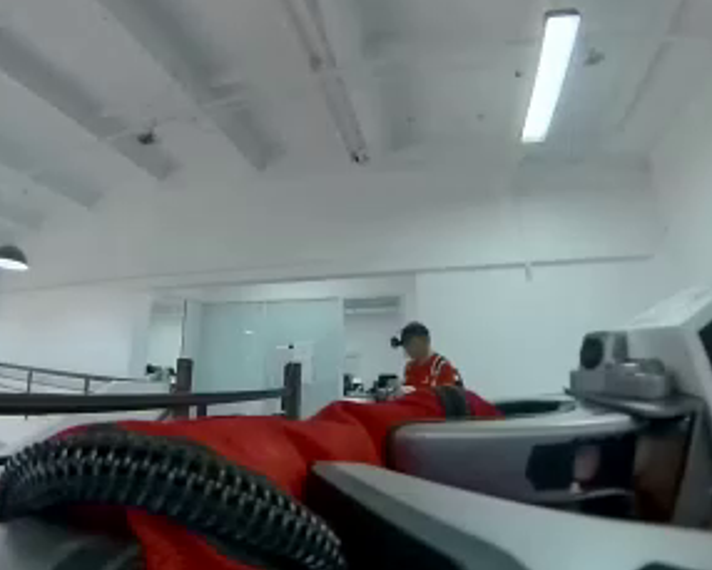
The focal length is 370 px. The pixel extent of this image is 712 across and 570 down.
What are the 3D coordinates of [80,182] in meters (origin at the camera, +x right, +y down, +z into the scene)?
(-3.935, -1.514, 4.381)

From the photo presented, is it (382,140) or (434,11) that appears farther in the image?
(382,140)

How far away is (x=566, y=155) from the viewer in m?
3.81

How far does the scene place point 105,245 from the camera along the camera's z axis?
14.739ft

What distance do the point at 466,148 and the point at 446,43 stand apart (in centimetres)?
137.3

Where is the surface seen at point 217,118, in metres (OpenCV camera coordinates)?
(-1.303, -1.656, 3.295)

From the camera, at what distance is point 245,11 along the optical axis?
2364 mm

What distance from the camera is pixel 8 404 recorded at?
888 mm

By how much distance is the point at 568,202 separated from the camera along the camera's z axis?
12.038ft

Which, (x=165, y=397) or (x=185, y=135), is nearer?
(x=165, y=397)

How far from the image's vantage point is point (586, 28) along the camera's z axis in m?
2.33

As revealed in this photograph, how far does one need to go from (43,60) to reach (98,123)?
95.7 cm

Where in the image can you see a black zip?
(180, 486)

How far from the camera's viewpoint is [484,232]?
147.89 inches

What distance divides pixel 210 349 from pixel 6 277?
4004mm

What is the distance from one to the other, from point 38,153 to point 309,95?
3.61m

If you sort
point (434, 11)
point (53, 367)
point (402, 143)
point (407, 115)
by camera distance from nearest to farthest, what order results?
point (434, 11) < point (407, 115) < point (402, 143) < point (53, 367)

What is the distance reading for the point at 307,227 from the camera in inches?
160.89
